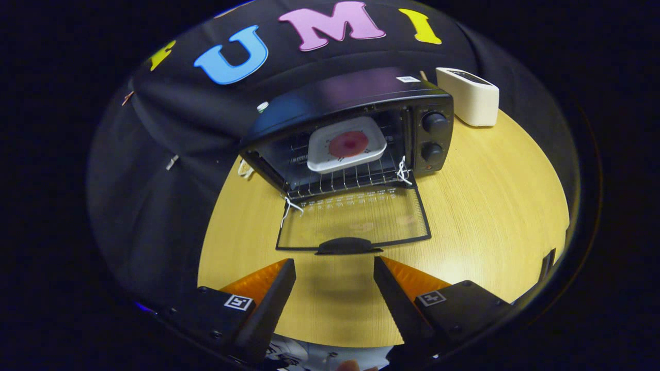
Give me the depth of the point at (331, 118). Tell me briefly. Roughly 18.8 centimetres.
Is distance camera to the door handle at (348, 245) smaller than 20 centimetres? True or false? false
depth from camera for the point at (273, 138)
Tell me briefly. 21.4 centimetres.
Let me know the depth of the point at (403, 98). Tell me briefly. Maybe 16.1 centimetres.
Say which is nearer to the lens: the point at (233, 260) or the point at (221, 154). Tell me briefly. The point at (233, 260) is the nearer one.
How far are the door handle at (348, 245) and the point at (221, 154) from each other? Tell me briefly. Roughly 77.2 centimetres.
